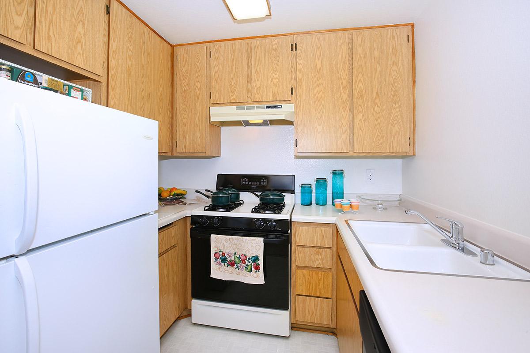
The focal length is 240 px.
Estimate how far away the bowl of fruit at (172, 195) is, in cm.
224.0
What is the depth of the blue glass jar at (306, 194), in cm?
213.5
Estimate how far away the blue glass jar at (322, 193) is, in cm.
212.7
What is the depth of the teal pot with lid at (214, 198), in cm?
192.2
